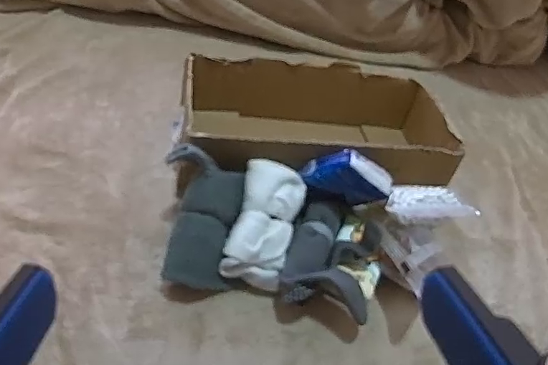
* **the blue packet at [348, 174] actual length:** 6.6 cm
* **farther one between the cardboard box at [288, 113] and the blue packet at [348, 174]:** the cardboard box
